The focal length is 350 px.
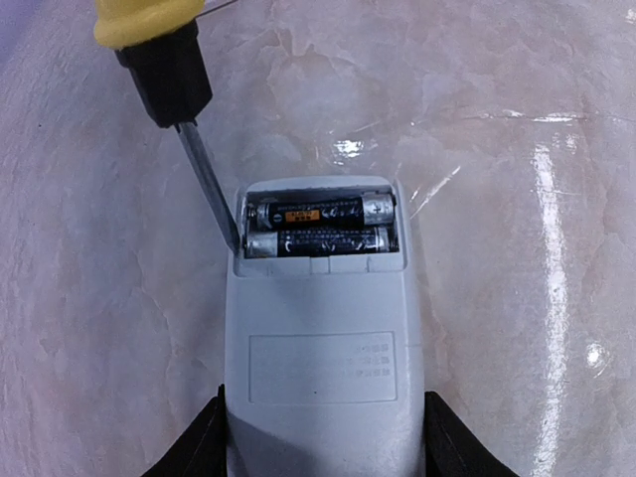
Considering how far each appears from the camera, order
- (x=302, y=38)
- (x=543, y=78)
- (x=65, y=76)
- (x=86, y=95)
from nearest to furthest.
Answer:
(x=543, y=78) < (x=302, y=38) < (x=86, y=95) < (x=65, y=76)

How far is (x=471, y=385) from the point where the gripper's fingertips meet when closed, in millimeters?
47

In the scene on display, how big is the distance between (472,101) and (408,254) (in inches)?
2.69

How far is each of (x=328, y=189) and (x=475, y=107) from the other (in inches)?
2.60

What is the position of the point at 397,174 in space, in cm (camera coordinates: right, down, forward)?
(2.8, -2.3, 11.9)

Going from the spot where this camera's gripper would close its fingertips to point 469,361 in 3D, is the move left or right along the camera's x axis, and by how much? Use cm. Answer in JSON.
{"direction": "right", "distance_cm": 4.6}

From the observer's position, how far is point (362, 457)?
6.5 centimetres

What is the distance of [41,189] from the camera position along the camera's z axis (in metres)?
0.19

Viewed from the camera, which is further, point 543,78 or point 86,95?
point 86,95

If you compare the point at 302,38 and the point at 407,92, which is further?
the point at 302,38

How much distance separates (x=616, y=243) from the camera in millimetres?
91

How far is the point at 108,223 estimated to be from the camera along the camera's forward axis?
0.513 feet

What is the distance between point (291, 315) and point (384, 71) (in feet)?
0.34

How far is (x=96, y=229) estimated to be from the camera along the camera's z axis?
0.519 ft

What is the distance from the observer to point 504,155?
0.360 feet

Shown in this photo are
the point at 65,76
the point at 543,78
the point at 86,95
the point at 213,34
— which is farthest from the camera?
the point at 65,76

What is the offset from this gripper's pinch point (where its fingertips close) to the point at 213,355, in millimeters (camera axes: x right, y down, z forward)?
(-41, -7, 28)

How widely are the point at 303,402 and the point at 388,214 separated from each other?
0.06 meters

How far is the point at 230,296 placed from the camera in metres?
0.10

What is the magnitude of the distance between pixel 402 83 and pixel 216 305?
0.370 feet

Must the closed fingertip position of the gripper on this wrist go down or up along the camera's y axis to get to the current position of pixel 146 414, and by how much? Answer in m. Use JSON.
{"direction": "down", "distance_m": 0.025}

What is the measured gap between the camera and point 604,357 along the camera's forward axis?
0.08 metres

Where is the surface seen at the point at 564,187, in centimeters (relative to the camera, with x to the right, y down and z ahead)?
(8.6, -1.8, 10.1)

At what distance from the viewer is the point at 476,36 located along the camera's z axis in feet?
0.41

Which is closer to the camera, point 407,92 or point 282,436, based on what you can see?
point 282,436

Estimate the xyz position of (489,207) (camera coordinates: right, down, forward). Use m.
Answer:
(0.057, -0.011, 0.108)

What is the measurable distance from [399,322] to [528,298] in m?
0.05
